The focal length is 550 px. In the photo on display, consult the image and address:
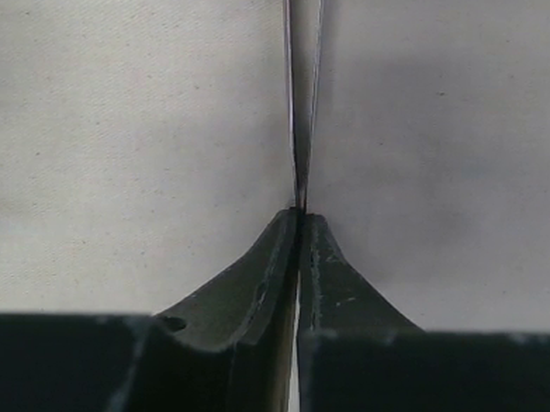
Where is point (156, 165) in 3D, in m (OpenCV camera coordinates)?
(-0.030, -0.011, 0.142)

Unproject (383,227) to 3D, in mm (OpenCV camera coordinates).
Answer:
(30, 6, 153)

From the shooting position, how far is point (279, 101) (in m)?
0.135

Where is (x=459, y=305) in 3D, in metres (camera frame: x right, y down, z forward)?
(0.056, 0.030, 0.167)

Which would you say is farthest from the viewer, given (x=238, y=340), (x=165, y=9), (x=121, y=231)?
(x=121, y=231)

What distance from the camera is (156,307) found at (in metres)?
0.162

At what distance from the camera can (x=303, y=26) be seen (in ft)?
0.415

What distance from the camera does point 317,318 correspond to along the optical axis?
81mm

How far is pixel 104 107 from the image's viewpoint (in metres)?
0.134

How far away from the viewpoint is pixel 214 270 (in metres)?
0.157

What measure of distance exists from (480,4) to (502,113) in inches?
1.16

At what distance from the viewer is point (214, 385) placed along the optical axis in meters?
0.050

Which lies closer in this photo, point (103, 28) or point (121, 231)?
point (103, 28)

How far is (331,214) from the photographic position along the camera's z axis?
150 mm

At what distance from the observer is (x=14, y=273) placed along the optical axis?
0.155 m

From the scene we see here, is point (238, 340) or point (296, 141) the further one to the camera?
point (296, 141)

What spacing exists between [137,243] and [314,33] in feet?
0.238

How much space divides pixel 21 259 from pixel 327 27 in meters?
0.100

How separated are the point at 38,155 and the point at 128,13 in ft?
0.139

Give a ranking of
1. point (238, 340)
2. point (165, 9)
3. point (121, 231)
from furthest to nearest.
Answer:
point (121, 231)
point (165, 9)
point (238, 340)

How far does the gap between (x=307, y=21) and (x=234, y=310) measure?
0.073m

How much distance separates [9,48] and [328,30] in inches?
2.88

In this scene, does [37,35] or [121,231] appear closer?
[37,35]
